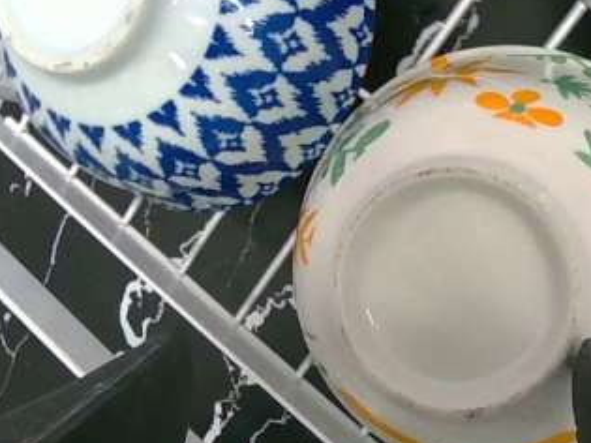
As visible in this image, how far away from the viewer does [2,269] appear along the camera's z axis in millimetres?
201

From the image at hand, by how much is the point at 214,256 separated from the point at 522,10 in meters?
0.145

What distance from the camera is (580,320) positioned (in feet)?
0.429

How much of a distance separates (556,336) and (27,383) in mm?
273

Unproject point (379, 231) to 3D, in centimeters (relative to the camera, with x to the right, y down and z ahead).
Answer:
(1.7, 0.2, 14.5)

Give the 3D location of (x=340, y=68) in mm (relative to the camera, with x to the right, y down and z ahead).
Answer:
(12, -39, 190)

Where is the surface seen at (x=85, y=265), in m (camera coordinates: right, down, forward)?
(-0.087, 0.019, 0.322)

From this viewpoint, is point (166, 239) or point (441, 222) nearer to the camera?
point (441, 222)

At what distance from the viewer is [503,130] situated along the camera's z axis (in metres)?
0.142

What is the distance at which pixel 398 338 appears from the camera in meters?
0.145

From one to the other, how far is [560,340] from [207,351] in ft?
0.619

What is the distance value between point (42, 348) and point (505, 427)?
24.5 centimetres

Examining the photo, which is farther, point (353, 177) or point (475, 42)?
point (475, 42)

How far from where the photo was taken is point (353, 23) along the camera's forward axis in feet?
0.625

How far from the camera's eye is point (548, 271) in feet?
0.431

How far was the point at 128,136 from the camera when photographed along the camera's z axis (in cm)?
19.4

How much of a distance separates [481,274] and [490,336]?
12 mm

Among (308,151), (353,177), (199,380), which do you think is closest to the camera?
(353,177)

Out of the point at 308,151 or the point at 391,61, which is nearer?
the point at 308,151

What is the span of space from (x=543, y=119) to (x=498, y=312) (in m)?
0.039

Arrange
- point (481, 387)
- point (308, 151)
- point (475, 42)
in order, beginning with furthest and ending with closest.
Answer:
point (475, 42)
point (308, 151)
point (481, 387)

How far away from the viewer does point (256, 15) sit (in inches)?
7.03

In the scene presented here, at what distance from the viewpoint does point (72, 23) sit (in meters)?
0.185
